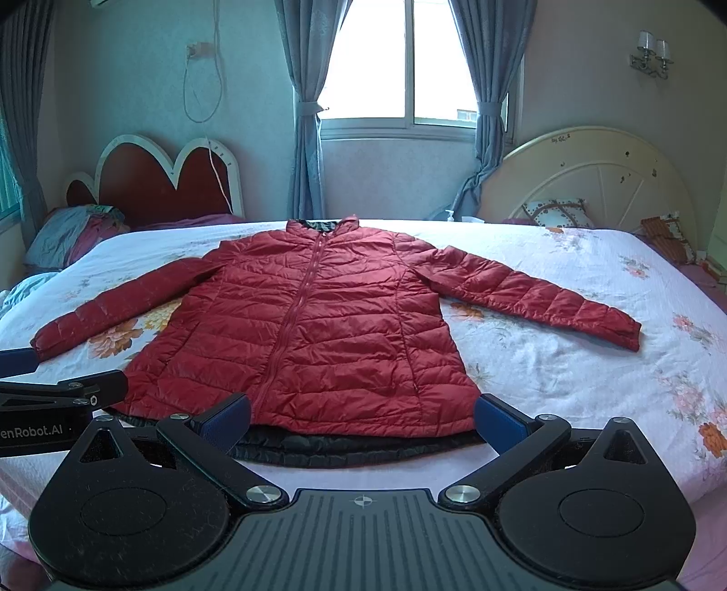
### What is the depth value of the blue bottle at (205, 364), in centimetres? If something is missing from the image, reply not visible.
not visible

